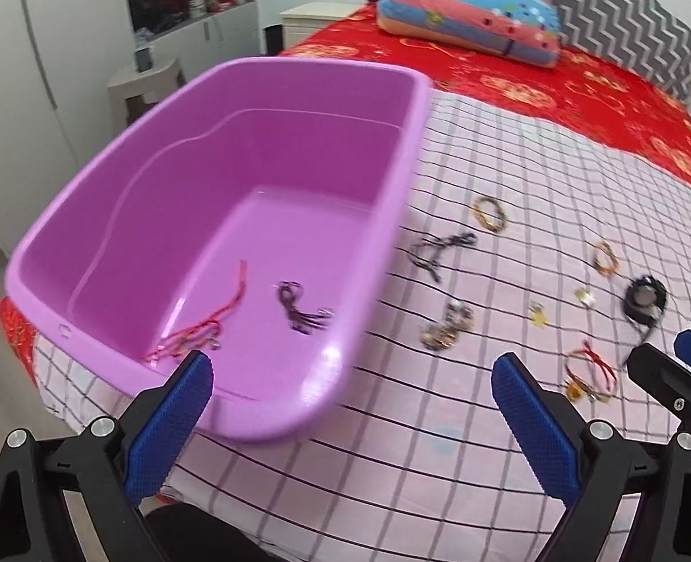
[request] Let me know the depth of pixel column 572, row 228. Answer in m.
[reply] 0.443 m
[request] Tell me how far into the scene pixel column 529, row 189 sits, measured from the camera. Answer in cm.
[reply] 49.3 cm
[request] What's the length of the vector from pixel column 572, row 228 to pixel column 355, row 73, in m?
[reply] 0.379 m
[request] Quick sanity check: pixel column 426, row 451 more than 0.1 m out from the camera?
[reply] Yes
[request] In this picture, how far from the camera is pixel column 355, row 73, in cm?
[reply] 32.3 cm
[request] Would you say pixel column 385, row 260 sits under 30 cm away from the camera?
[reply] Yes
